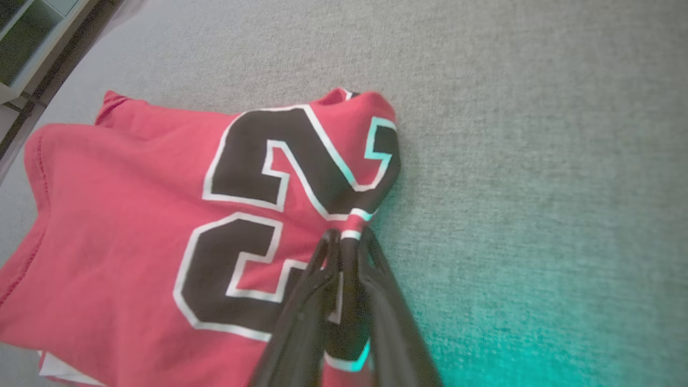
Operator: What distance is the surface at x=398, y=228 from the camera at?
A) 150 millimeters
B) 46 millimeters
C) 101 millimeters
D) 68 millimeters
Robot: C
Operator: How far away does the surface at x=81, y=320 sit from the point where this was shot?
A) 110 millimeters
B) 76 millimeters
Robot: A
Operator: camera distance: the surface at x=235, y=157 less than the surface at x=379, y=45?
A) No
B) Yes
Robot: B
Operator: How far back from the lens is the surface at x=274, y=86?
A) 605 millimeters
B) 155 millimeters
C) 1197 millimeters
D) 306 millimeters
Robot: B
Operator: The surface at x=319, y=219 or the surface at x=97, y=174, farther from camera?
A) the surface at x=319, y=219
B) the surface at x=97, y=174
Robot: B
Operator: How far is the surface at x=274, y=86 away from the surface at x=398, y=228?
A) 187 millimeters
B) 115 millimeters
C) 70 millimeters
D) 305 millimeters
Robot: B
